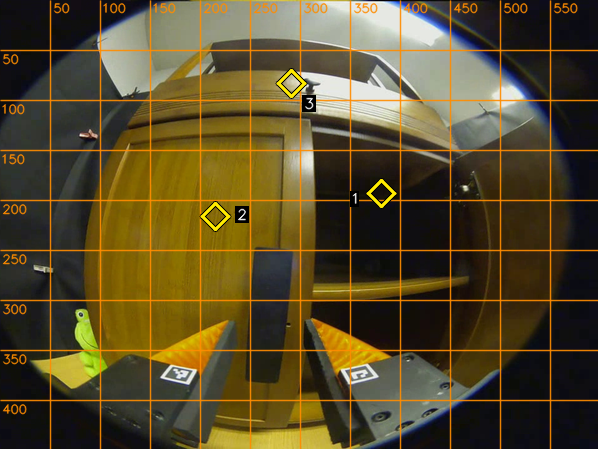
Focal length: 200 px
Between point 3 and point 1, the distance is 15.7 inches.
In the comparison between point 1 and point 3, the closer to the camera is point 3.
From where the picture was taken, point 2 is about 7.4 inches away.
